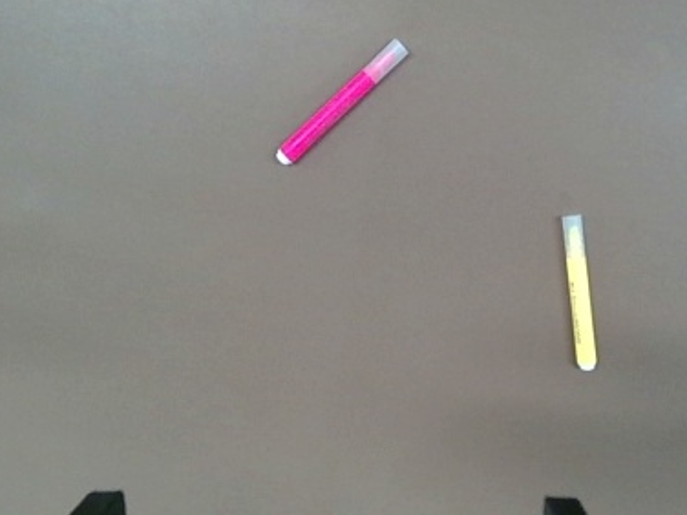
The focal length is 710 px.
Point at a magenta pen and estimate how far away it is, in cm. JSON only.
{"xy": [386, 61], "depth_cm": 56.0}
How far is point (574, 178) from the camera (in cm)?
57.9
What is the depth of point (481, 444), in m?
0.620
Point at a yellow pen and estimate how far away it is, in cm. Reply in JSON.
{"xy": [572, 223], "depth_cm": 58.3}
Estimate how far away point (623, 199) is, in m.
0.582
